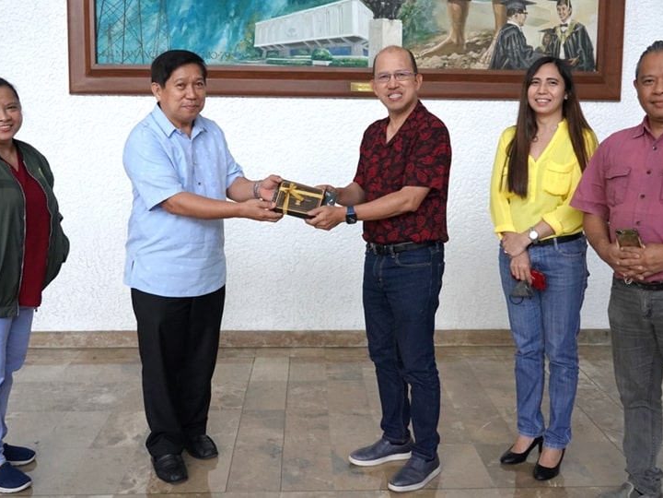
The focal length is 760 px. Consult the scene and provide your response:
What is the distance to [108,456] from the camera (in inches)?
119

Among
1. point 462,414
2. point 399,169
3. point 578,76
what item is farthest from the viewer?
point 578,76

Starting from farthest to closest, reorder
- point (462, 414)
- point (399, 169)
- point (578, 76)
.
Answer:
1. point (578, 76)
2. point (462, 414)
3. point (399, 169)

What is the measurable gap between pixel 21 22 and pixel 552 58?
9.94 feet

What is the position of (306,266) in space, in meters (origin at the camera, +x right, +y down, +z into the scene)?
(-0.15, 0.11, 4.55)

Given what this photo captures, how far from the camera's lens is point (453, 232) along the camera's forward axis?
4.55m

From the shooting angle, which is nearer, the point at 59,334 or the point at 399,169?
the point at 399,169

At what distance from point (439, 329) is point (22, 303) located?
2602 mm

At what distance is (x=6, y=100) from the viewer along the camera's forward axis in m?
2.63

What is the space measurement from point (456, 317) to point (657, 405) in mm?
2119

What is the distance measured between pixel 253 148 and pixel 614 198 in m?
2.47

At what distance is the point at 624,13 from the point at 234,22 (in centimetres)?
225

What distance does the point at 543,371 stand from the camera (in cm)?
284

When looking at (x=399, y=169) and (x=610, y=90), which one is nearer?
(x=399, y=169)

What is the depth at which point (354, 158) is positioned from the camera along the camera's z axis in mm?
4458

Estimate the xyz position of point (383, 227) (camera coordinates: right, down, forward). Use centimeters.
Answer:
(19, -8, 270)

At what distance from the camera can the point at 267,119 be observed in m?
4.42

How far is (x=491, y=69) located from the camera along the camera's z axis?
4.39 m

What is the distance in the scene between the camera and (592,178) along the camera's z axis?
252 centimetres

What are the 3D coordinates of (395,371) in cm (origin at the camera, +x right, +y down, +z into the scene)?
(25, 47, 293)

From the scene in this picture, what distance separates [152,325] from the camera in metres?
2.77

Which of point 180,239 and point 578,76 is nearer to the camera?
point 180,239

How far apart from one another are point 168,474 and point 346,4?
2761 mm
